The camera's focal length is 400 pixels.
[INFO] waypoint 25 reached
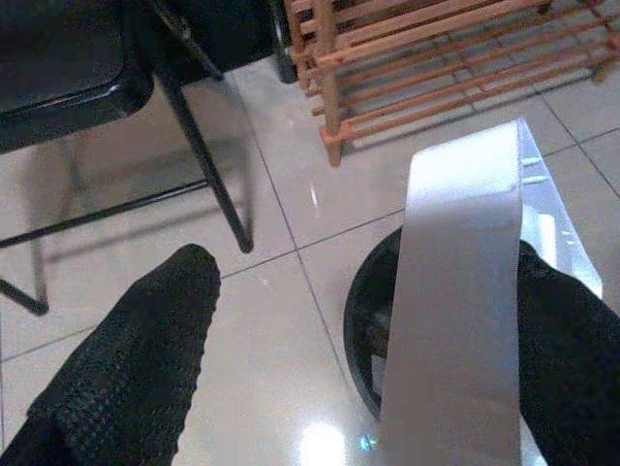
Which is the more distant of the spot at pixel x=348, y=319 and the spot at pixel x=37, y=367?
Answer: The spot at pixel x=37, y=367
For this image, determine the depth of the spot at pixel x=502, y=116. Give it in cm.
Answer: Around 75.2 cm
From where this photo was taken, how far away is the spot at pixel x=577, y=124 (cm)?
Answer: Around 73.0 cm
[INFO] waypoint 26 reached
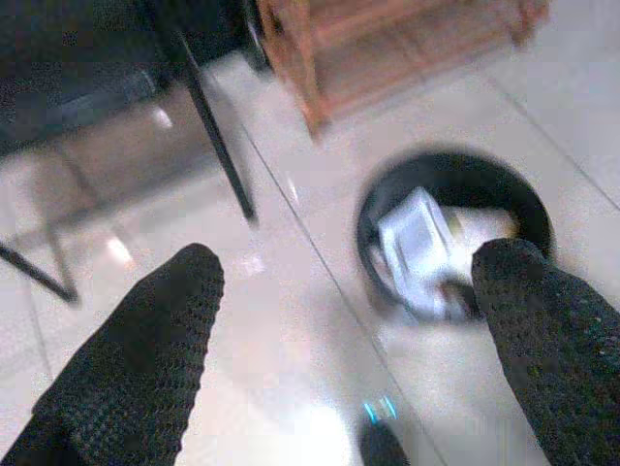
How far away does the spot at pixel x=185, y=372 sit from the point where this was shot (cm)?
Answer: Around 7.6 cm
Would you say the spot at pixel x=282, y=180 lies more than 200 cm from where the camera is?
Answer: No
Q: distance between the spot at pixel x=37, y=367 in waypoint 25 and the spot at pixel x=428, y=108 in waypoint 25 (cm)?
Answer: Around 83.2 cm
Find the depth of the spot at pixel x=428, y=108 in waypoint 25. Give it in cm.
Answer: Around 72.7 cm
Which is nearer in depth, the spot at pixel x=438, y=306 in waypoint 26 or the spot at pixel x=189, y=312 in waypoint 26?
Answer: The spot at pixel x=189, y=312 in waypoint 26
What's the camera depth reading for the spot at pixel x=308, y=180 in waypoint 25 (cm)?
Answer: Around 75.2 cm
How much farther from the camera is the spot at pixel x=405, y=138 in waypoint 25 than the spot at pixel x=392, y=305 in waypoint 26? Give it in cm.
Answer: 22.8 cm
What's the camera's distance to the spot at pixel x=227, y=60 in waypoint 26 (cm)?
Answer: Around 95.6 cm
